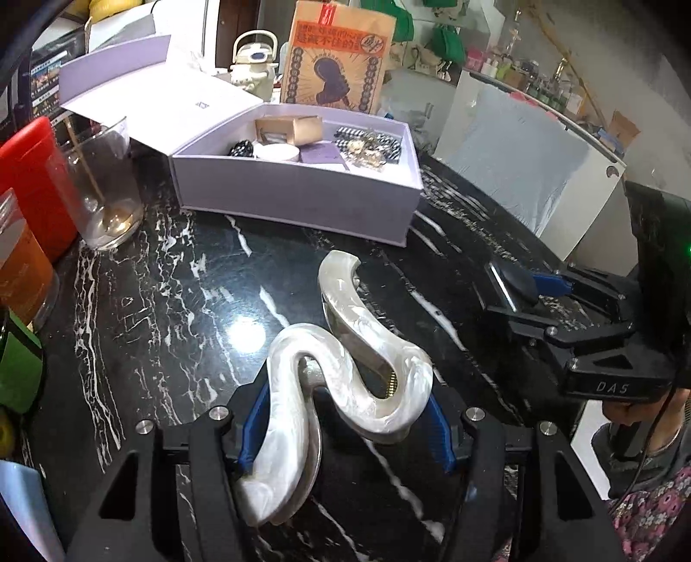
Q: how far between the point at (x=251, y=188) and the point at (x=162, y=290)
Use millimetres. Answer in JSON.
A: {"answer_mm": 107}
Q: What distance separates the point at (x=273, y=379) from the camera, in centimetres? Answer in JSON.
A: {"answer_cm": 8.7}
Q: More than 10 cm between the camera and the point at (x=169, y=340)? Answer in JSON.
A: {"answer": true}
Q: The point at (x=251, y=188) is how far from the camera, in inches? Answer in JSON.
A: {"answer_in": 7.7}
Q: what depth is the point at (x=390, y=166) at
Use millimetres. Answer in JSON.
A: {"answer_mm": 322}
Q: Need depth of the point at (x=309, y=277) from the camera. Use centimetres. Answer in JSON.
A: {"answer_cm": 18.9}
